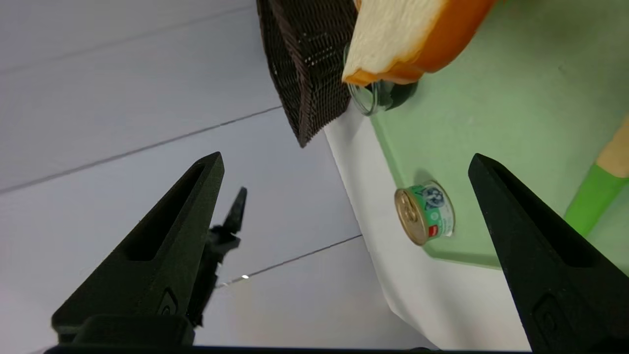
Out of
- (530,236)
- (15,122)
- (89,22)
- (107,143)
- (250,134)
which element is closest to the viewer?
(530,236)

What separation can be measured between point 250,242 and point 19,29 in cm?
58.9

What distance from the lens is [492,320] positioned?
32.1cm

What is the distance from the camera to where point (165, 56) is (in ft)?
1.74

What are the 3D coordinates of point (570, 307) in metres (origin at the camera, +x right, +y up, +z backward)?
(0.052, -0.027, -0.065)

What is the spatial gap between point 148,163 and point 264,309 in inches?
19.05

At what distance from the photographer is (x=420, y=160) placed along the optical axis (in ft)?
1.18

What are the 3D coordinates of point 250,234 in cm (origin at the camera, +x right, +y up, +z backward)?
(-17.3, -14.4, -83.0)

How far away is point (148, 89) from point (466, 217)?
1.921 ft

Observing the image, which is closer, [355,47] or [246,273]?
[355,47]

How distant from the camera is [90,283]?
6.6cm

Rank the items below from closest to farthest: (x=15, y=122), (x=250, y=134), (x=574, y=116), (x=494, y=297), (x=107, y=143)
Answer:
1. (x=574, y=116)
2. (x=494, y=297)
3. (x=15, y=122)
4. (x=107, y=143)
5. (x=250, y=134)

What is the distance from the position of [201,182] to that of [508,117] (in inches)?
7.94

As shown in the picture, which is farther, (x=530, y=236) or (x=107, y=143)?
(x=107, y=143)

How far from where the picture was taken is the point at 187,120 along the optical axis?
774 mm

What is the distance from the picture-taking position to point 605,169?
0.15 meters

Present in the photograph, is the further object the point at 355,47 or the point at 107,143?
the point at 107,143

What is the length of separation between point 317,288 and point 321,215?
18.7 cm

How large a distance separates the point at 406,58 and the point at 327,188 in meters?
0.72

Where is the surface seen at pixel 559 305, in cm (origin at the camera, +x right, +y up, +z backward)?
(5.3, -2.7, -6.8)

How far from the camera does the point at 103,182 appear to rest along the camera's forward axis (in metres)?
0.82

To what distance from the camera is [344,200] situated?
0.85 metres

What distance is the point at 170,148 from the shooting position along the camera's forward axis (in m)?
0.85
